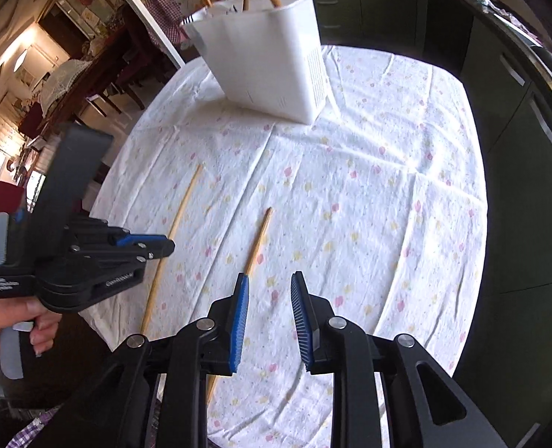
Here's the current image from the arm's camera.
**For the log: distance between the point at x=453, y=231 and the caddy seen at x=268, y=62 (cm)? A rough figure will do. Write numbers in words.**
twenty-five centimetres

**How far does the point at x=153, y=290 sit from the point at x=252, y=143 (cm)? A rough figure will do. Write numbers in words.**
twenty-two centimetres

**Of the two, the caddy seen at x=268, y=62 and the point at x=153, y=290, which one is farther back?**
the point at x=153, y=290

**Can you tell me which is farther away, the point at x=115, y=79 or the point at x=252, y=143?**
the point at x=115, y=79

